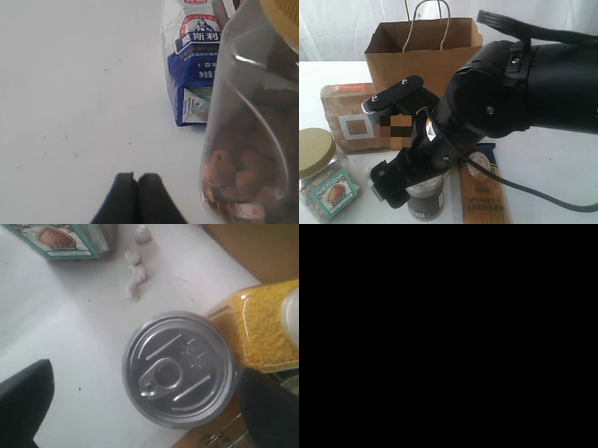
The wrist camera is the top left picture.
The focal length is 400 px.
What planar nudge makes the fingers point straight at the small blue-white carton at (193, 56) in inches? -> Right 1.4 inches and up 0.2 inches
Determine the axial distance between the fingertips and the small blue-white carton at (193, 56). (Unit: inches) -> 5.7 inches
